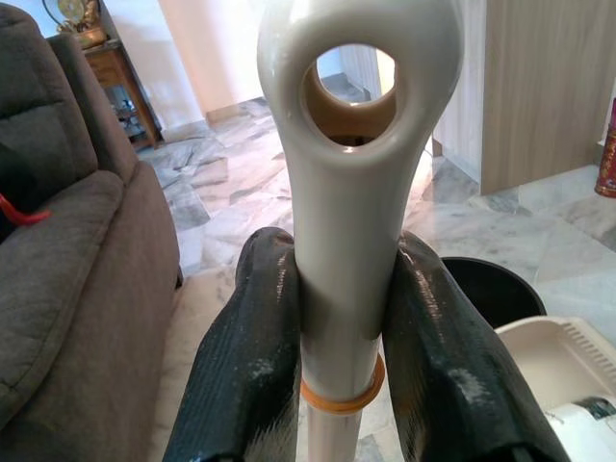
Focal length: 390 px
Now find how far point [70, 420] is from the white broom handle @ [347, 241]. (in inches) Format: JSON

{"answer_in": 26.3}

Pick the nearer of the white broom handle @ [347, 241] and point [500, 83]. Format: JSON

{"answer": "white broom handle @ [347, 241]"}

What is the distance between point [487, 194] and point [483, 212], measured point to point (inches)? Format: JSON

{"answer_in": 4.2}

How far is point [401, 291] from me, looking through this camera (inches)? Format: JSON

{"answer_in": 2.9}

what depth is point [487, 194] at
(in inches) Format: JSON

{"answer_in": 55.4}

